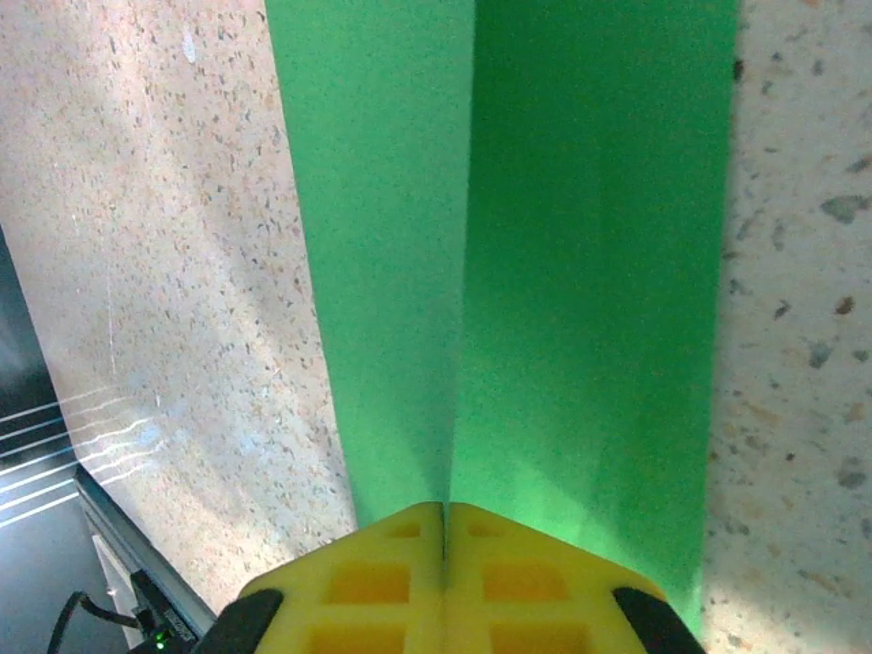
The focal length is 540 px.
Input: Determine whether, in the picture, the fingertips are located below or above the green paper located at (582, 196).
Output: The fingertips appear below the green paper located at (582, 196) in the picture.
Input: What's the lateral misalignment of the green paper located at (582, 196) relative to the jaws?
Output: The sideways correction needed to align the end effector with the green paper located at (582, 196) is 21 millimetres to the right.
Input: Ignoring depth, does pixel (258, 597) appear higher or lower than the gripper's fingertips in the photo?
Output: Pixel (258, 597) is lower in the photo.
